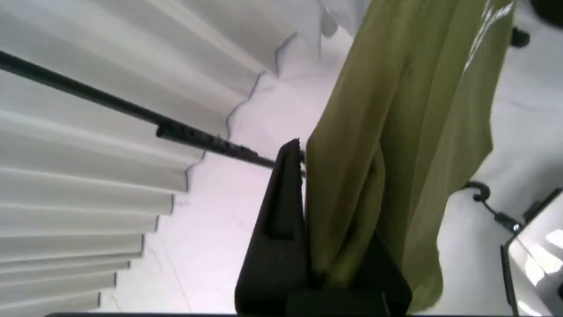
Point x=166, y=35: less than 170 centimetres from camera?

Yes

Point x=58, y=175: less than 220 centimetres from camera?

Yes

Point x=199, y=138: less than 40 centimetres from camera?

No

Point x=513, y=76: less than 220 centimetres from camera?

Yes

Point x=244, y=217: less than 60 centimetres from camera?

No

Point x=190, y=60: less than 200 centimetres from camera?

Yes

